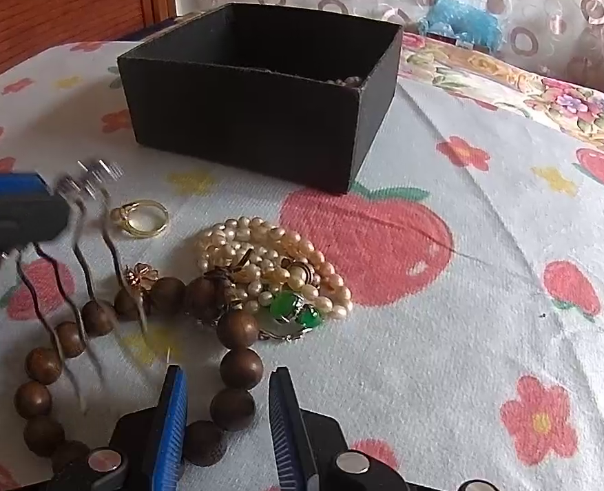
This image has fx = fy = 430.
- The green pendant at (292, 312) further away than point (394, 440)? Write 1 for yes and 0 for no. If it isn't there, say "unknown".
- 1
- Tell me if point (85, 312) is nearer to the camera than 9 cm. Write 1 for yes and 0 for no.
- 0
